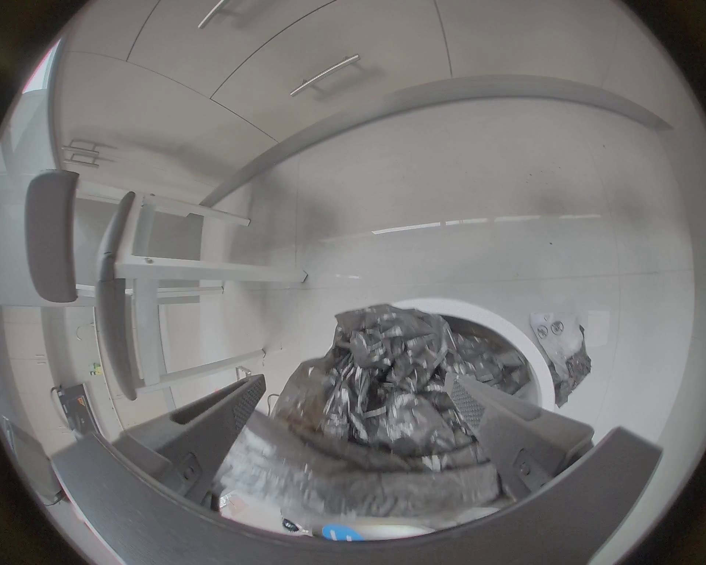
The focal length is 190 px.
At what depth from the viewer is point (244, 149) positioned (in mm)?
441

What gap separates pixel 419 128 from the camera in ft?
1.212

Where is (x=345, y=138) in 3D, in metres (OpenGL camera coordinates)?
(-0.020, 0.412, -0.465)

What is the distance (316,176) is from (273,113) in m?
0.213

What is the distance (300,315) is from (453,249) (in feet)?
1.384

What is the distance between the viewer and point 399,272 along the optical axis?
0.398 metres

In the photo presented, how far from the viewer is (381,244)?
41.8 cm

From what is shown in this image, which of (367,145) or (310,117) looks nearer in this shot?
(310,117)

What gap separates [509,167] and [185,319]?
1.732 metres

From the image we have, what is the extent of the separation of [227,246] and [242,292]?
0.242 metres

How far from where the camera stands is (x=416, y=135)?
0.373 m

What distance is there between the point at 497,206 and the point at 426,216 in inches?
5.84

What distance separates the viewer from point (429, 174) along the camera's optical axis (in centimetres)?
36.4

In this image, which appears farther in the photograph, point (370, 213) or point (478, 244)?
point (370, 213)

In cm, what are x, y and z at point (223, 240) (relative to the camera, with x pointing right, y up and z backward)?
(-58.9, 19.0, -75.3)

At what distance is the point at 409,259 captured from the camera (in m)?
0.389

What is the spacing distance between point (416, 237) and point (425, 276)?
8.4 centimetres

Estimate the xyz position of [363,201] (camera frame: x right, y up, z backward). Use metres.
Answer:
(0.027, 0.194, -0.438)

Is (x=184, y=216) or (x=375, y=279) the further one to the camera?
(x=184, y=216)

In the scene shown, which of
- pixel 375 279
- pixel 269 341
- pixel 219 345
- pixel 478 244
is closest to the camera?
pixel 478 244

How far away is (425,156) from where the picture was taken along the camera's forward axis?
0.367 m

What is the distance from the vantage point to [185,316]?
3.397 feet

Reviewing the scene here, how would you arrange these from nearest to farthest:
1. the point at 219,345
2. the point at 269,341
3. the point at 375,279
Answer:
the point at 375,279, the point at 269,341, the point at 219,345
